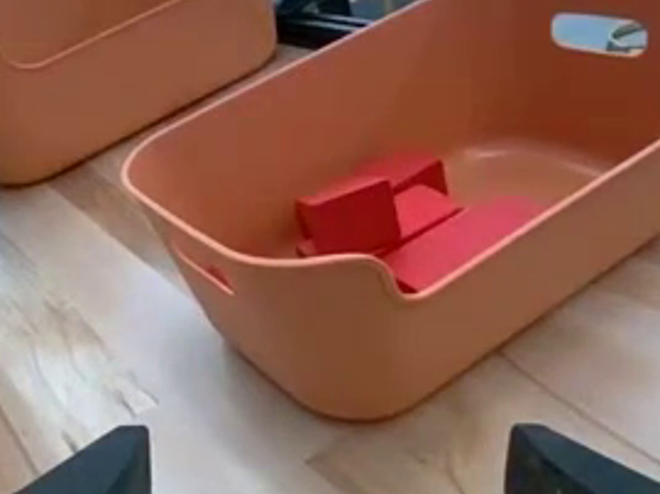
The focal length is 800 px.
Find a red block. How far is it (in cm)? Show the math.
Position in the image: (348, 221)
Endpoints: (299, 219), (394, 213)
Apparent size = √((394 - 299)² + (219 - 213)²) = 95 px
Actual size ≈ 3.7 cm
Depth = focal length · actual size / apparent size = 800 · 3.7 / 95 = 31.2 cm
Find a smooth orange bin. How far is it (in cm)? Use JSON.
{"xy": [561, 125], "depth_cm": 36.8}
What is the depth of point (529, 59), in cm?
37.5
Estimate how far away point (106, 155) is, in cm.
54.1
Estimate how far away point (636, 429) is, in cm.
24.2
